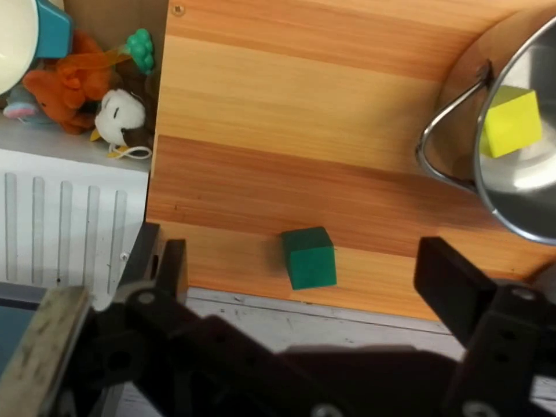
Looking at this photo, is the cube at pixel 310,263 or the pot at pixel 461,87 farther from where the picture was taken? The cube is further away.
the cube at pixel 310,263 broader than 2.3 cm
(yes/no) Yes
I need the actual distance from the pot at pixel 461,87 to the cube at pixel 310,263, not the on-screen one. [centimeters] Close to 13.6 cm.
